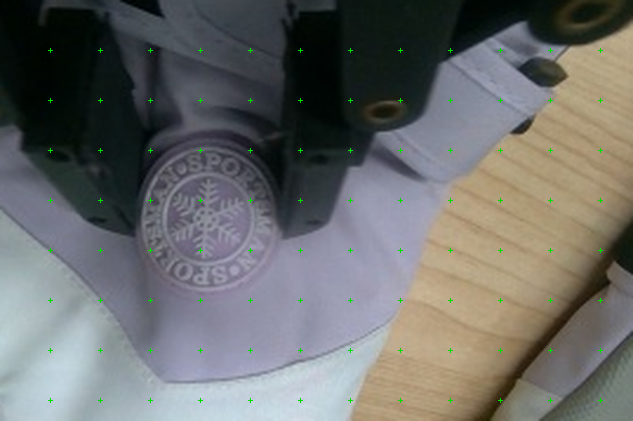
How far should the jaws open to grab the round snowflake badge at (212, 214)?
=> 2.4 cm
